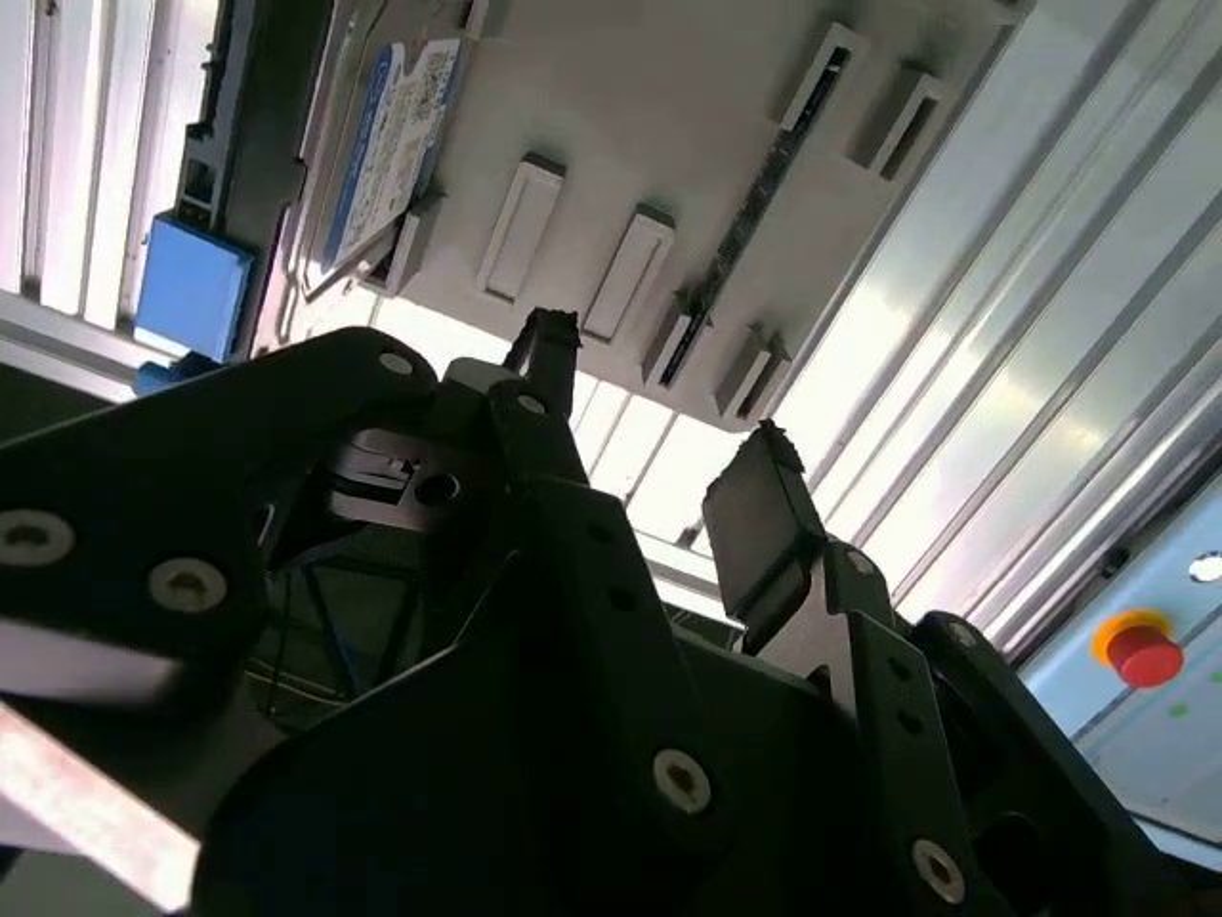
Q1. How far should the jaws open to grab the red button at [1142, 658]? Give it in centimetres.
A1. 3.1 cm.

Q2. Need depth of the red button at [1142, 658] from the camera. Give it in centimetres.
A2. 35.1 cm.

